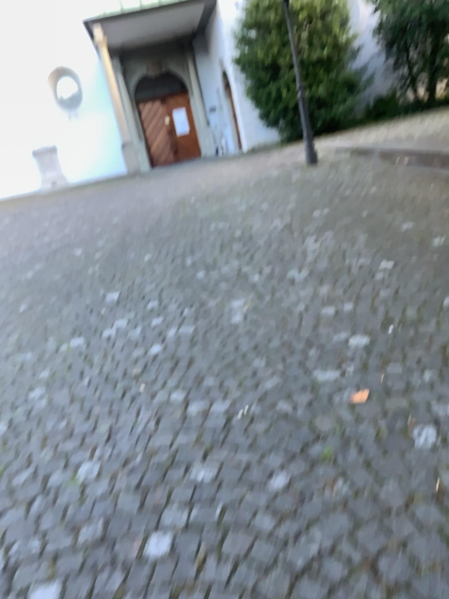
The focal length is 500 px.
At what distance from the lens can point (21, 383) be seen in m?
3.03

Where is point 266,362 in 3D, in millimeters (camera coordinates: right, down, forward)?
(227, 366, 2623)

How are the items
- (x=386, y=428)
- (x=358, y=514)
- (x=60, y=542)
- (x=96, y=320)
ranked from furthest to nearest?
(x=96, y=320), (x=386, y=428), (x=60, y=542), (x=358, y=514)

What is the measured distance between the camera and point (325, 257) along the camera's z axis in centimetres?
398

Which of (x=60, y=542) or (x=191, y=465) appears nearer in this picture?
(x=60, y=542)

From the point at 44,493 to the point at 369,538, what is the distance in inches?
49.8

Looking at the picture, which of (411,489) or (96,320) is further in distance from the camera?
(96,320)

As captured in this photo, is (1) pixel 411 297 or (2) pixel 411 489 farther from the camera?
(1) pixel 411 297

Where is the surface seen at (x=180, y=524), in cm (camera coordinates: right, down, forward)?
(-15, 78, 170)

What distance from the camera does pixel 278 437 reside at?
2018mm

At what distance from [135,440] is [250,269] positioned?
2178 mm

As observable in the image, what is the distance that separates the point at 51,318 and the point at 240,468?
8.65 ft

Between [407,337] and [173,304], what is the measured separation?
5.95 ft

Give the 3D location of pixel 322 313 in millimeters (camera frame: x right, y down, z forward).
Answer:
(602, 125, 3029)

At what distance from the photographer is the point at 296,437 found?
1.99 meters

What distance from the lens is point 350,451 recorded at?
72.6 inches

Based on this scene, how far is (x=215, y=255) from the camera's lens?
4746 mm

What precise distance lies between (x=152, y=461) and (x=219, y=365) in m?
0.78

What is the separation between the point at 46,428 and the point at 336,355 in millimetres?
1486

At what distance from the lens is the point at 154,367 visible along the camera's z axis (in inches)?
112

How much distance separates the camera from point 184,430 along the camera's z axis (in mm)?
2199

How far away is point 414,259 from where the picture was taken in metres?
3.54

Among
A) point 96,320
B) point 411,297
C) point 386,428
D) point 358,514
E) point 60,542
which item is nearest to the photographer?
point 358,514
